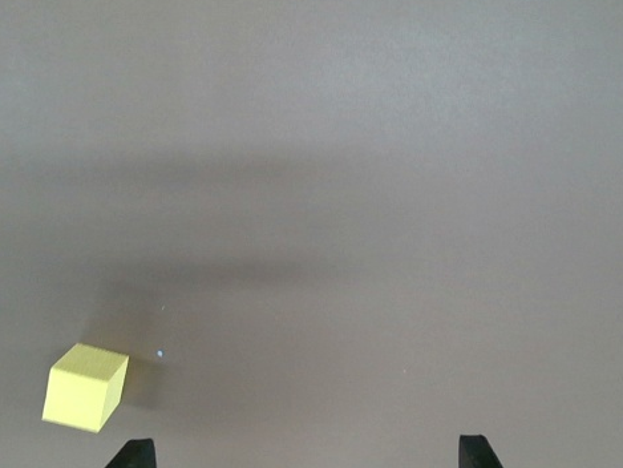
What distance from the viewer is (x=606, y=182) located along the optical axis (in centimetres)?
52.5

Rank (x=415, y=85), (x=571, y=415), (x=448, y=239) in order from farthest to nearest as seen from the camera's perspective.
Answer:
(x=571, y=415) > (x=448, y=239) > (x=415, y=85)

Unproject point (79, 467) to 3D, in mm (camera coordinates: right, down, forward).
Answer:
(-285, 286, 630)

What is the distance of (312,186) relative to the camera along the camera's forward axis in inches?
21.24

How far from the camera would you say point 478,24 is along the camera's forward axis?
497 millimetres

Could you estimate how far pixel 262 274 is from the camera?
564mm

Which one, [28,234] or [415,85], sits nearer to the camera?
[415,85]

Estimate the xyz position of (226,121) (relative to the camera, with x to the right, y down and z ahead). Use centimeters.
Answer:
(-8.5, -11.2, 52.8)

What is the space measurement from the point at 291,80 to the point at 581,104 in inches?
11.53

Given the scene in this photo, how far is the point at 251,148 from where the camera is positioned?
0.53 meters

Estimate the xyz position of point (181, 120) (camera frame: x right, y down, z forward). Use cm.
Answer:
(-13.0, -11.4, 53.0)

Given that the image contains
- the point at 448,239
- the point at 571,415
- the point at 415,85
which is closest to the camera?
the point at 415,85

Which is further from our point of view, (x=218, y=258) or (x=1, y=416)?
(x=1, y=416)

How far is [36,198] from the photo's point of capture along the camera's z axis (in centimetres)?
55.4

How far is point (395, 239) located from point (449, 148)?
0.362ft

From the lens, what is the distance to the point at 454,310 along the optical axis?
0.56m

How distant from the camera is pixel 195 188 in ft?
1.79

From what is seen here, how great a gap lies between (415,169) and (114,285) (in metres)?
0.35

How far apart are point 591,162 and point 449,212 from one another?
0.16 metres

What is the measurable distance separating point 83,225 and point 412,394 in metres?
0.41

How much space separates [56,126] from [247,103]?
0.20 m

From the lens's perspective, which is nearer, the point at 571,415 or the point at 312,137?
the point at 312,137

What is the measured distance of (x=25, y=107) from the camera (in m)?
0.53
